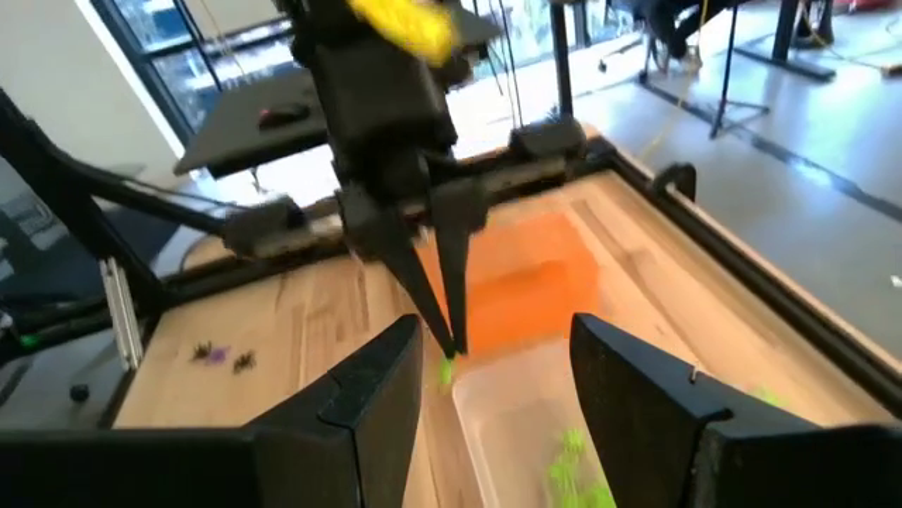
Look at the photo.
(1) left or right of the jaws: the lime green Halloween decoration near (x=444, y=370)
Solution: left
(2) How far must the jaws travel forward to reach the level of the lime green Halloween decoration near (x=444, y=370)? Report lengths in centimetres. Round it. Just the number.
Solution: 32
(3) Report the lime green Halloween decoration near (x=444, y=370)'s offset above or below the gripper's aim line in the tool frame. Report lengths in centimetres. Round it. Just the number. Positive means up.
Solution: -23
